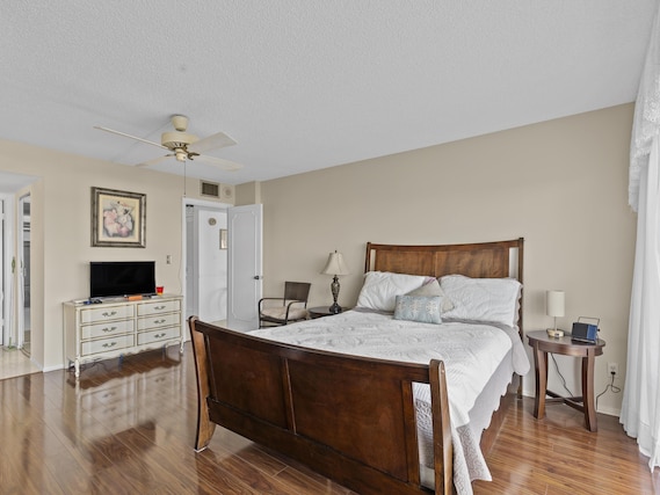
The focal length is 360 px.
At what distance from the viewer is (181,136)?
295cm

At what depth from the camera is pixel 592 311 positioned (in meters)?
3.08

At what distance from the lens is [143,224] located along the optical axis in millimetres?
4887

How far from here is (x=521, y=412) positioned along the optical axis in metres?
3.05

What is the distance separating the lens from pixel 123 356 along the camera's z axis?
460 centimetres

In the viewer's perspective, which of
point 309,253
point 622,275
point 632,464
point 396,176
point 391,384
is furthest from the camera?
point 309,253

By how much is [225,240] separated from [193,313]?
152cm

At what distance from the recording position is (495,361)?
239 cm

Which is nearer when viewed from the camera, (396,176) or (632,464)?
(632,464)

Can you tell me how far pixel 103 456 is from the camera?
2.30 meters

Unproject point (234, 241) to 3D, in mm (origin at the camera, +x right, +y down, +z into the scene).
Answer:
(-1559, -95, 5821)

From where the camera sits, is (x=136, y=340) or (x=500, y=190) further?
(x=136, y=340)

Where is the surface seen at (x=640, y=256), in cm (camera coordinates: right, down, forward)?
(221, 7, 257)

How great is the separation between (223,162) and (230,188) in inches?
105

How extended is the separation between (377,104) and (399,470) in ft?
8.44

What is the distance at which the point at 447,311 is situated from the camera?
3.37m

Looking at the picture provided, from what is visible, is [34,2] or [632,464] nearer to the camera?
[34,2]

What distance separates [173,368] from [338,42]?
384 cm

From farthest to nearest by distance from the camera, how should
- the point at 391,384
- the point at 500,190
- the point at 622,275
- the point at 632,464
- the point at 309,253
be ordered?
the point at 309,253, the point at 500,190, the point at 622,275, the point at 632,464, the point at 391,384

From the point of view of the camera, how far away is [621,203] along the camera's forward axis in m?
2.98

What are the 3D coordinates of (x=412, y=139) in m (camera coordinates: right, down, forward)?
(0.88, -1.15, 3.82)

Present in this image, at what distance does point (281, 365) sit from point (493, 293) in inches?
86.1

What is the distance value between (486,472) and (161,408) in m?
2.61
